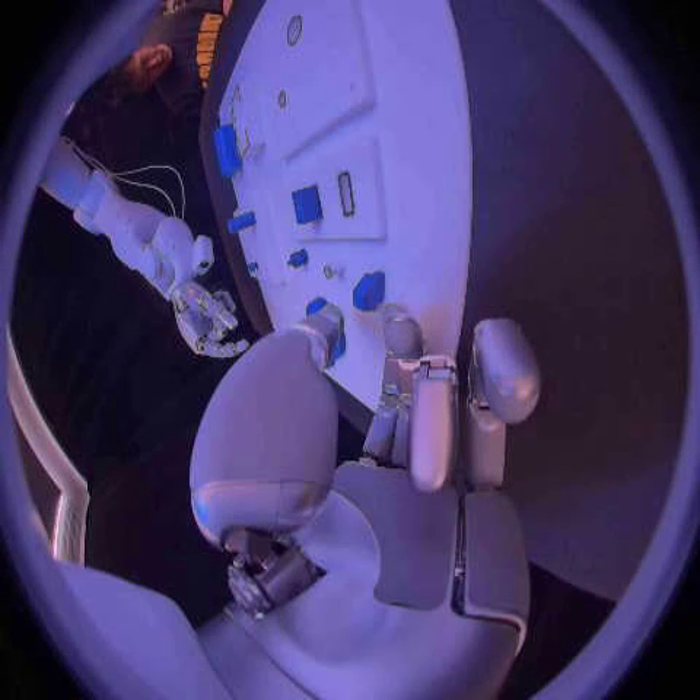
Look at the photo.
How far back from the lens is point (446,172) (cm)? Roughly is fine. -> 8 centimetres
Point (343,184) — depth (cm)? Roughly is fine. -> 12 centimetres
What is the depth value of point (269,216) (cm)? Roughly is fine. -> 22 centimetres
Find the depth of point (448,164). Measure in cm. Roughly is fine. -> 7 centimetres
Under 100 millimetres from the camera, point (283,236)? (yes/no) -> No
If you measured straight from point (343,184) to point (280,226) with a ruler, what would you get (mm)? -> 126 millimetres
